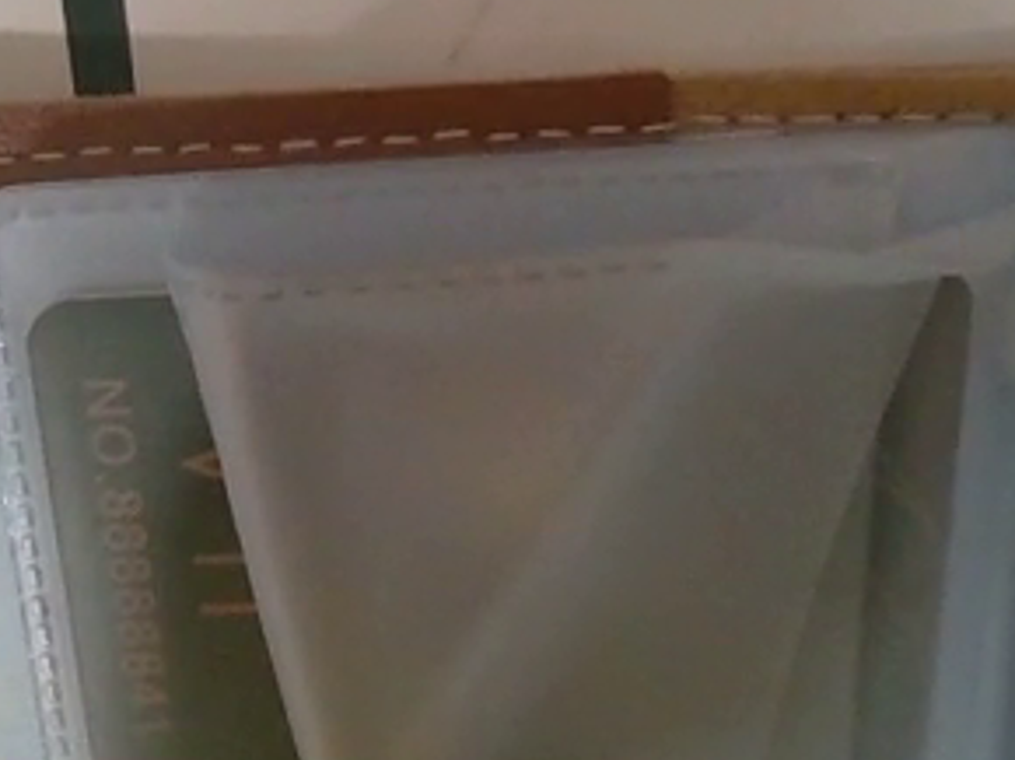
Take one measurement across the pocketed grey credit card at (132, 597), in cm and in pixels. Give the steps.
Real size ≈ 1.2 cm
Edge pixels: (67, 609), (246, 576)
Size in the image = √((246 − 67)² + (609 − 576)²) = 182 px
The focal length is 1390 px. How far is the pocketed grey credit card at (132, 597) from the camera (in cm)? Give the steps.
Distance from the camera = focal length × real size ÷ size in the image = 1390 × 1.2 ÷ 182 = 9.2 cm
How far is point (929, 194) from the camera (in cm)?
7.4
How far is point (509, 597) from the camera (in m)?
0.083
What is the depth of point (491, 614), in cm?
8.3
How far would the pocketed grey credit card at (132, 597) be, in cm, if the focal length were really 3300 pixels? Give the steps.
Distance from the camera = focal length × real size ÷ size in the image = 3300 × 1.2 ÷ 182 = 21.8 cm
